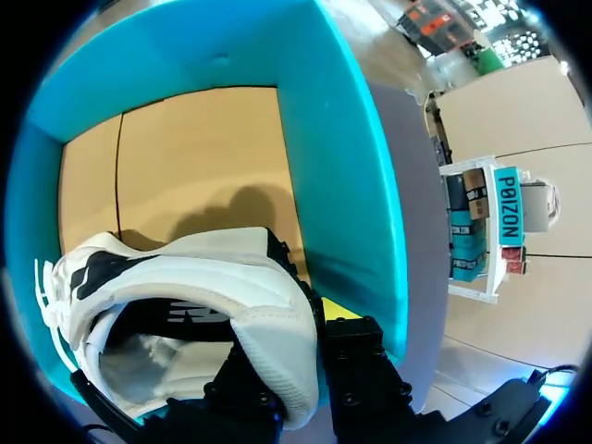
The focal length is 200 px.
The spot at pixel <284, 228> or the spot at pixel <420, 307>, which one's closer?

the spot at pixel <284, 228>

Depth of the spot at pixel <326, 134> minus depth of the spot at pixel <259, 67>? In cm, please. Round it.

-3 centimetres

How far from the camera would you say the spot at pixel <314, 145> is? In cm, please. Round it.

14 centimetres

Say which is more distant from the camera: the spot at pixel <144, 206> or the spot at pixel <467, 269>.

the spot at pixel <467, 269>

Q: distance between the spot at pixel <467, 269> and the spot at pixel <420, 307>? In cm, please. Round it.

98 centimetres

